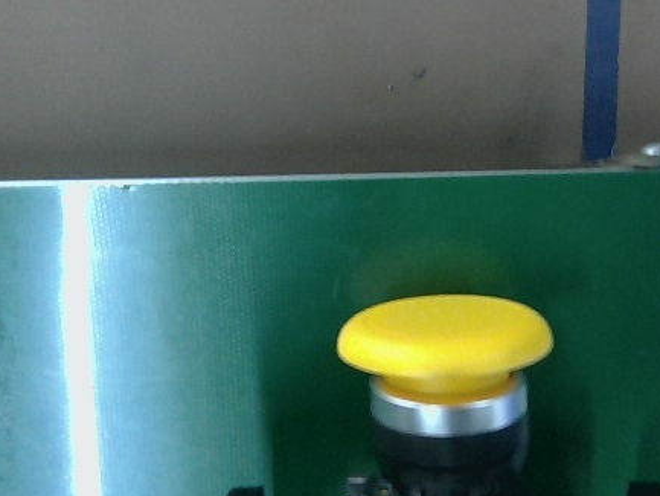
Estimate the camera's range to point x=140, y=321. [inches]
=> 6 in
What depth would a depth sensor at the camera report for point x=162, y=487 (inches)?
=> 6 in
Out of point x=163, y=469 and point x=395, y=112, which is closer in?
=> point x=163, y=469
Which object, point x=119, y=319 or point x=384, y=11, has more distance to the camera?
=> point x=384, y=11
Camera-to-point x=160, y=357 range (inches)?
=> 6 in
